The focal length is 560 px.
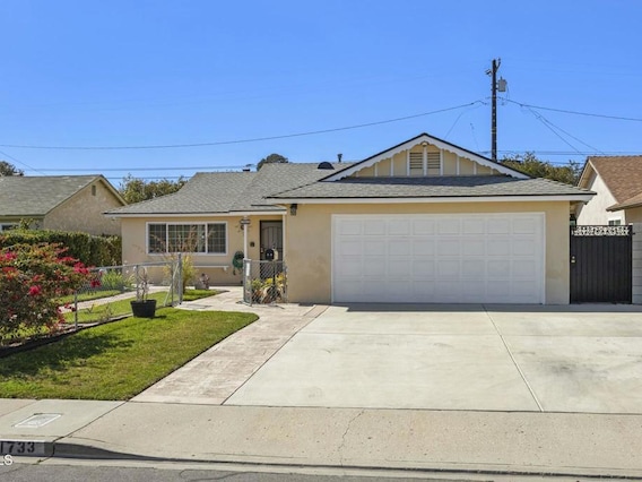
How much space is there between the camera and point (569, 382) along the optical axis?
23.2ft

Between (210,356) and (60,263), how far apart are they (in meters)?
3.25

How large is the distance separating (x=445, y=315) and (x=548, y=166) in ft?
109

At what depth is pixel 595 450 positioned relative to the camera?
495 cm

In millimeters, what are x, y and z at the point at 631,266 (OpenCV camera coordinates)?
(7832, 642, 14179)

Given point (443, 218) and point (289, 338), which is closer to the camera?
point (289, 338)

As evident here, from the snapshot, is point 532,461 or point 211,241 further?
point 211,241

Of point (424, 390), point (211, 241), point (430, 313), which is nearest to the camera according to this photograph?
point (424, 390)

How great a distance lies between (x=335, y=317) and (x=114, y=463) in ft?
25.7

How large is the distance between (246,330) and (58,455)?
19.5ft

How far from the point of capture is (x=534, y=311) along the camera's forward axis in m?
13.1

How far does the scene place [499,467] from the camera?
4.67m

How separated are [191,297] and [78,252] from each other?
780 cm

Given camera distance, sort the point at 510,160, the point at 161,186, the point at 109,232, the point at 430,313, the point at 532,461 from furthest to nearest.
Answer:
1. the point at 161,186
2. the point at 510,160
3. the point at 109,232
4. the point at 430,313
5. the point at 532,461

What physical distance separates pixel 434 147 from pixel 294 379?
10.4m

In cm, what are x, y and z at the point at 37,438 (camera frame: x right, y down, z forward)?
(-267, 186, 535)

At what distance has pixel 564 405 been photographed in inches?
244

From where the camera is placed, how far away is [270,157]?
1761 inches

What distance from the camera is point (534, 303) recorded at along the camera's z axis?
14269mm

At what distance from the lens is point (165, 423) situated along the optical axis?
5.85m

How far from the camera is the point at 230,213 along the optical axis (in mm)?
20027

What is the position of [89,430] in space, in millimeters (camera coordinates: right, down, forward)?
(-2276, 1865, 5577)

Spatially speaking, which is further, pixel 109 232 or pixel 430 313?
pixel 109 232
